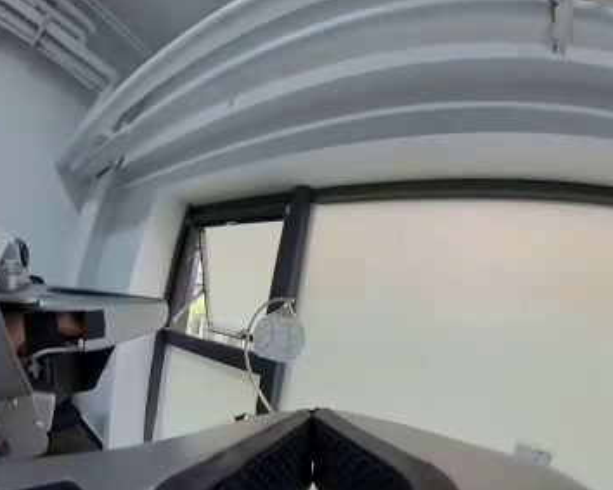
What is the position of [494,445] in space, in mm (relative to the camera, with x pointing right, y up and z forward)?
(679, -695, 636)

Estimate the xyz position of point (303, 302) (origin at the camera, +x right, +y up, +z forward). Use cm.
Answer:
(-1.3, -26.7, 119.9)

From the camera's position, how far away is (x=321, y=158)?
1.092 m

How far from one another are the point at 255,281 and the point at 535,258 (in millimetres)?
1289

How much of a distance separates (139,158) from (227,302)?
1.248 m

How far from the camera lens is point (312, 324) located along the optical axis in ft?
3.731

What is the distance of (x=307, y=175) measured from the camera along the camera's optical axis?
1.245m

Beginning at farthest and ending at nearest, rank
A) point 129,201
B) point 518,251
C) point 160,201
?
point 129,201 > point 160,201 > point 518,251

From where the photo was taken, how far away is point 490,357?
2.519 ft

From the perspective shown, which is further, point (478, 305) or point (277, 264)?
point (277, 264)

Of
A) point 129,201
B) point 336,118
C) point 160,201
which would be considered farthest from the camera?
point 129,201

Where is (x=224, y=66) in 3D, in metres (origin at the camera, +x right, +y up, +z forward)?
(-0.331, 0.732, 0.963)

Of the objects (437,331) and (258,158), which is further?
(258,158)

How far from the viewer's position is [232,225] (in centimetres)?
155.5

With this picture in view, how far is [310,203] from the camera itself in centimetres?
133.0

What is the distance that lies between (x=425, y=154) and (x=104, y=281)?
2.091 metres

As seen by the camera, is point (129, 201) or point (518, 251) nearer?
point (518, 251)

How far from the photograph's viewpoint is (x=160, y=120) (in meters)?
1.245

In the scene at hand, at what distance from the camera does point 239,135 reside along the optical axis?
1.344 metres

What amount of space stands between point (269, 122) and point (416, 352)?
1230mm

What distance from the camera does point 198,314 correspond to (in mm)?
1510

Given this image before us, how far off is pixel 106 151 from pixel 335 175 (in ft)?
5.127

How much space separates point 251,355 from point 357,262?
66.5 cm
